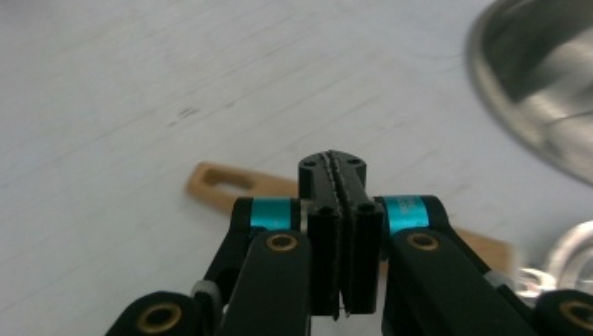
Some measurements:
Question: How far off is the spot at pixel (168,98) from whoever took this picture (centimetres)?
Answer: It's 18.5 centimetres away.

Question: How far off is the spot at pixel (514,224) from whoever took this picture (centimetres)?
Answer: It's 14.1 centimetres away.

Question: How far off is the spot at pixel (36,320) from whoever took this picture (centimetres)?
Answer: It's 12.9 centimetres away.

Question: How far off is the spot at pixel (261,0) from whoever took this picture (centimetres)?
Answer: It's 22.5 centimetres away.

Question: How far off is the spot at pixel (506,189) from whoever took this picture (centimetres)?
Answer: It's 14.9 centimetres away.

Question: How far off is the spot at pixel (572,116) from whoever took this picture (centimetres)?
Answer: It's 16.0 centimetres away.

